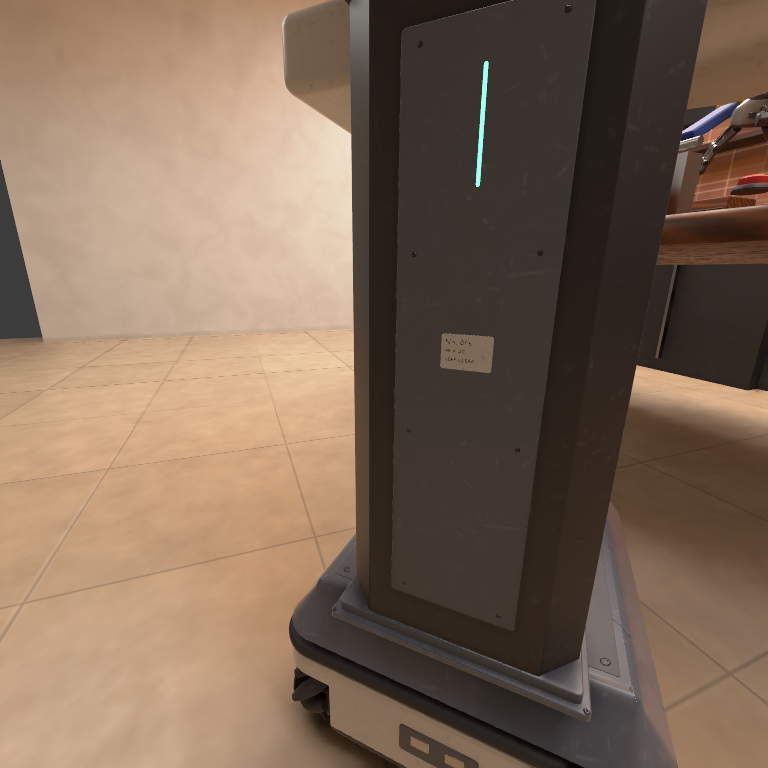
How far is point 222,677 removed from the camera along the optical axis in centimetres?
66.8

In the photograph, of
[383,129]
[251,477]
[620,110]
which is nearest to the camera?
[620,110]

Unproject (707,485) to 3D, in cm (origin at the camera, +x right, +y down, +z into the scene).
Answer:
(109.4, 34.3, 129.8)

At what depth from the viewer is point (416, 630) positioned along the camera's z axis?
44.7cm

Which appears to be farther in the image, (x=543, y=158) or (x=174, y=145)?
(x=174, y=145)

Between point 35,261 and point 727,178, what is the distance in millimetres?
6733

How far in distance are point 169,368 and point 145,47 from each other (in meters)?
3.112

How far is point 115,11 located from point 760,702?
5571 mm

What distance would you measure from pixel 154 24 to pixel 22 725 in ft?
16.478

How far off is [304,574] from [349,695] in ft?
1.349

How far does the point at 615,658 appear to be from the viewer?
1.431 feet

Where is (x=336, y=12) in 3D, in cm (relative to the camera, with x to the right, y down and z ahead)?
(-5.6, -43.8, 45.2)

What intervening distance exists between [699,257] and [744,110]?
0.456 meters

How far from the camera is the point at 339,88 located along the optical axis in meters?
0.491

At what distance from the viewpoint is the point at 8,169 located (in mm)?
3403

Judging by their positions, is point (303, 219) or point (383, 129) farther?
point (303, 219)

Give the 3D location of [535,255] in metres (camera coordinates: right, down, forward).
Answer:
(0.118, -0.100, 0.300)

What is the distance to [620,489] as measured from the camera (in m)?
1.269

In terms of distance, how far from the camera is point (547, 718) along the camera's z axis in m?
0.416

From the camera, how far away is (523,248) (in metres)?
0.302

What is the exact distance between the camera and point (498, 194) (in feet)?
0.984

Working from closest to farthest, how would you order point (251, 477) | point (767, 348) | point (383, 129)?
point (383, 129) < point (251, 477) < point (767, 348)
